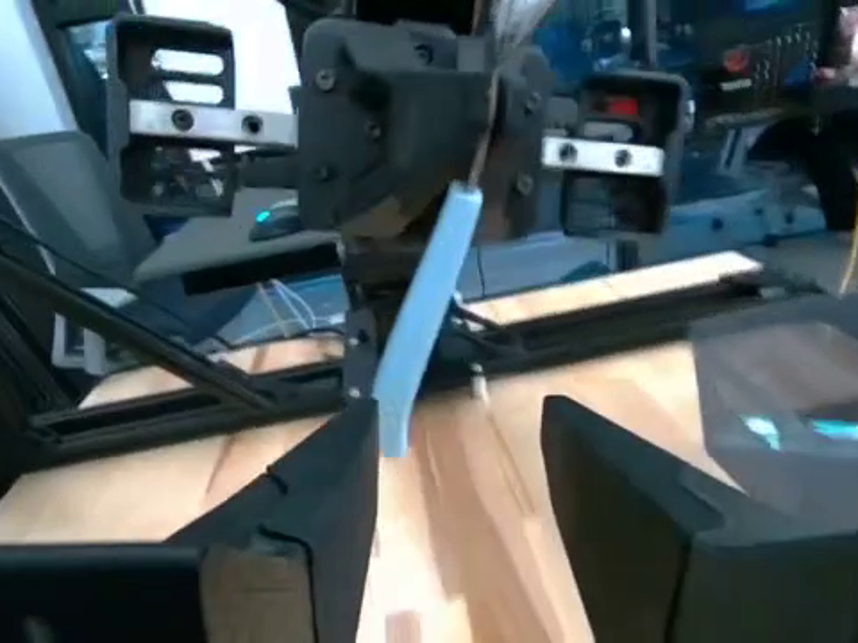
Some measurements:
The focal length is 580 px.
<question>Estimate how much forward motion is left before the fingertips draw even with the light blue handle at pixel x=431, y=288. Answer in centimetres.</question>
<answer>4.0</answer>
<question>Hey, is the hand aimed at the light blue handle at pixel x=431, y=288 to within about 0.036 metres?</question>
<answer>yes</answer>
